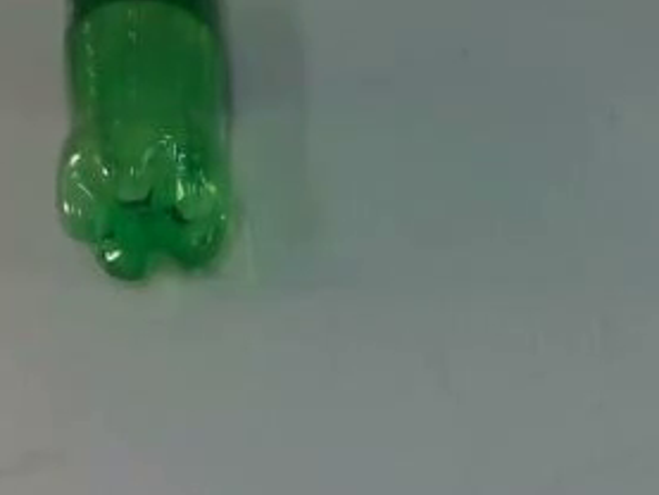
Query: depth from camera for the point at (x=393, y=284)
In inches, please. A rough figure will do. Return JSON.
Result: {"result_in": 21}
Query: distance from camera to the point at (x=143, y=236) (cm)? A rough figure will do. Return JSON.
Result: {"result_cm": 54}
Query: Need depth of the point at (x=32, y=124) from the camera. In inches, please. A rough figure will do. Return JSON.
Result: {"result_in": 25}
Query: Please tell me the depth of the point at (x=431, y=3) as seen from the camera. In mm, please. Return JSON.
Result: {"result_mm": 661}
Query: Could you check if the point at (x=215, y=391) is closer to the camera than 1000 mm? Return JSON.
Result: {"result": true}
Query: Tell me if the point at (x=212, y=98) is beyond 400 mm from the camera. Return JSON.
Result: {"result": true}
